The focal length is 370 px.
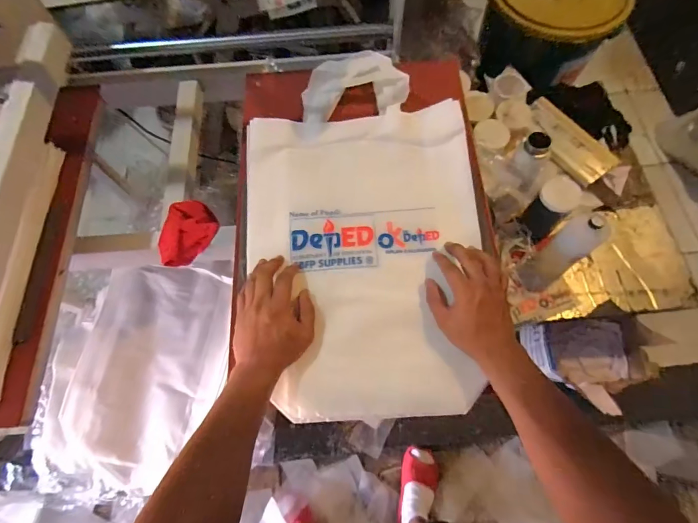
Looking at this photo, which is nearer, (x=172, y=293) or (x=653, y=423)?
(x=172, y=293)

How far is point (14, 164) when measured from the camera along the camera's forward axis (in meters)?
0.534

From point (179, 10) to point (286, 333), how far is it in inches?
58.52

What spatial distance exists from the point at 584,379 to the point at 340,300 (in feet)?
3.424

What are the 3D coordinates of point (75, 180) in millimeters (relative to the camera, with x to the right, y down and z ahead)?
(-476, -141, 649)

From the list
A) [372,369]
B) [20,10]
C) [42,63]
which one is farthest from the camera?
[20,10]

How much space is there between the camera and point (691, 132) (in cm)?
151.1

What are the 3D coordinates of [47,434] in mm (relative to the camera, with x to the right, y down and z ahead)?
(-707, 406, 874)

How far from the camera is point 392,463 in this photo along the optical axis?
1.287 m

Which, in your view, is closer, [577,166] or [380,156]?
[380,156]

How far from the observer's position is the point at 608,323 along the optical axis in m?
1.191

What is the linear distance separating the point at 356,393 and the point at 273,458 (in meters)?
0.905

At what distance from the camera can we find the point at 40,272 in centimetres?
58.7

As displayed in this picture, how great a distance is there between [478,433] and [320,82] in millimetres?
1202

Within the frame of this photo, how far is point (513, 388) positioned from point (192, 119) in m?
0.798

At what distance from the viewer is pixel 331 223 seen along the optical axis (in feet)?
1.897

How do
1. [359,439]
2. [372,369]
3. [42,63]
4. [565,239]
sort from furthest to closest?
1. [359,439]
2. [565,239]
3. [42,63]
4. [372,369]

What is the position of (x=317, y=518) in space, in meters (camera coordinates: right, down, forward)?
(-0.104, 0.836, 1.212)

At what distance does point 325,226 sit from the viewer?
57.6 centimetres

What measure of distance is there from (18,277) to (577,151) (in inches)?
53.40

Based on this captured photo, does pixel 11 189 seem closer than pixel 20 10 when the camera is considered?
Yes

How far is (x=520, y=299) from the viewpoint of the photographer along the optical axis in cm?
99.0

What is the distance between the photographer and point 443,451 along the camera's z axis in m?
1.289
